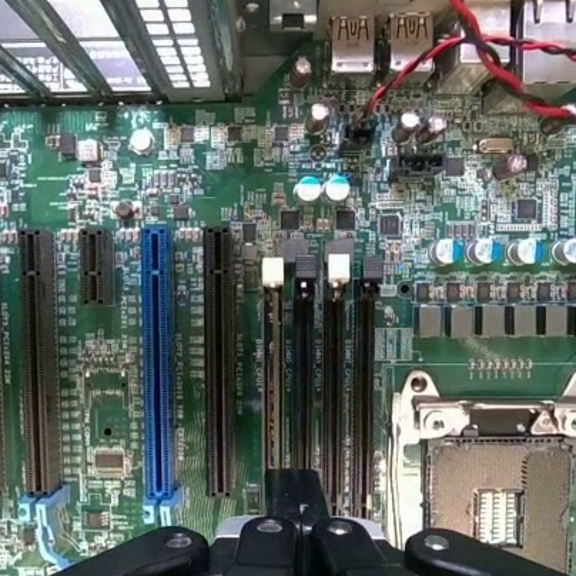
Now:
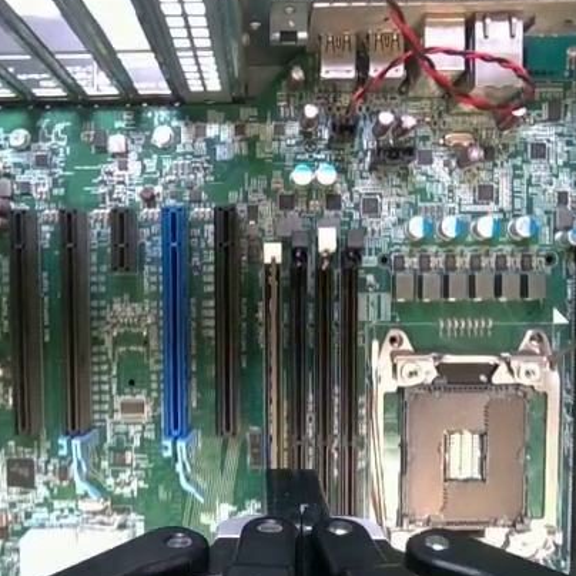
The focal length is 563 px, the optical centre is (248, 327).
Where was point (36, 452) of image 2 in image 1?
out of view
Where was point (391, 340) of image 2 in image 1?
[413, 383]
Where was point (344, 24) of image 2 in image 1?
[361, 6]
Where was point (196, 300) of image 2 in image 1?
[182, 336]
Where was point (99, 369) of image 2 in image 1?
[69, 417]
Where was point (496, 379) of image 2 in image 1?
[537, 430]
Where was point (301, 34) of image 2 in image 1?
[308, 18]
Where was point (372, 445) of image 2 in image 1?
[390, 506]
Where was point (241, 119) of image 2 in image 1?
[236, 120]
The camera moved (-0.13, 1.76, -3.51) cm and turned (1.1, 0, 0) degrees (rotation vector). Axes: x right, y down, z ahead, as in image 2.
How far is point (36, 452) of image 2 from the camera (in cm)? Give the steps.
Same point in image 1: out of view, so can't triangulate
Depth: about 23.3 cm
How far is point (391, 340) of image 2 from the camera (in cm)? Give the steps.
Same point in image 1: (413, 383)
Lens distortion: small
Without the rotation = (413, 383) rotated by (-1.1, 0, 0) degrees = (413, 394)
Parallax in y = 394 - 340 = 54 px
Pixels from centre = 394 - 327 = 67 px
Depth = (focal length * move down - pixels from centre * move ahead) / parallax = (563 * 1.76 - 67 * (-3.51)) / 54 = (990.88 - (-235.17)) / 54 = 1226.05 / 54 = 22.7 cm
